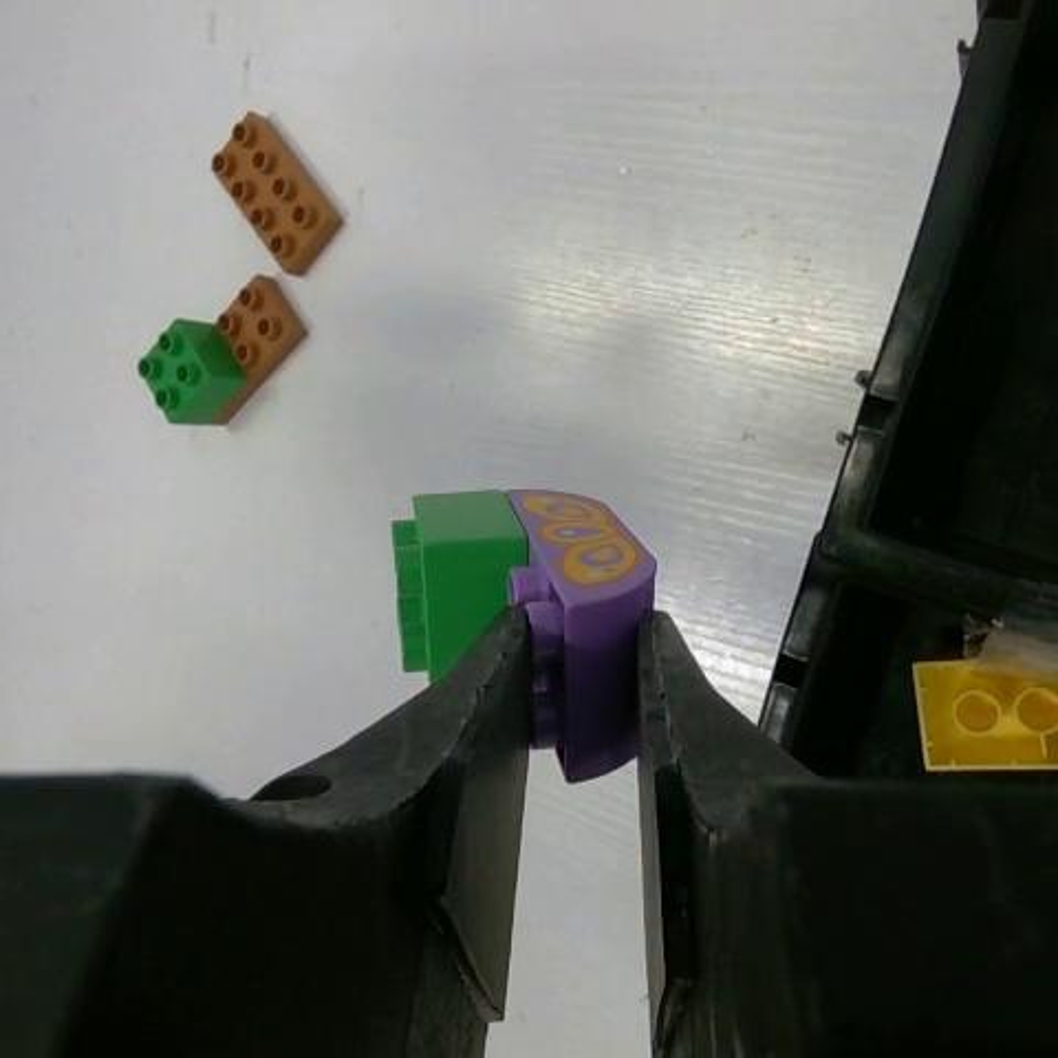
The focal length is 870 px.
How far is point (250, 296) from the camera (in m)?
0.358
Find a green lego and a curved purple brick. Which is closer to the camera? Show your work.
Green lego: pixel (190, 369), depth ≈ 34.8 cm
Curved purple brick: pixel (587, 578), depth ≈ 14.1 cm
Depths: 14.1 < 34.8
Answer: curved purple brick
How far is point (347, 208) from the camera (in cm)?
34.5
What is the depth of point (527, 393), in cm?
31.7
